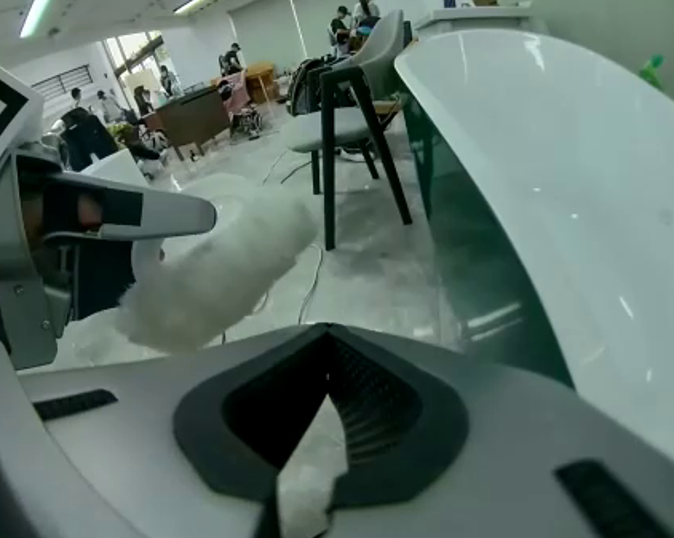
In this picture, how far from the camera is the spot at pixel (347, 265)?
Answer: about 87.5cm
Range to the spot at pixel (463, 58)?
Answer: about 51.6cm
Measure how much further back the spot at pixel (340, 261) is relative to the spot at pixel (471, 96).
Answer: about 34.9cm
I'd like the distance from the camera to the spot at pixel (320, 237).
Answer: about 100.6cm
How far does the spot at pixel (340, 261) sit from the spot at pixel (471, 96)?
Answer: about 70.5cm
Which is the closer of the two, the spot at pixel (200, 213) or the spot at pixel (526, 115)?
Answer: the spot at pixel (200, 213)
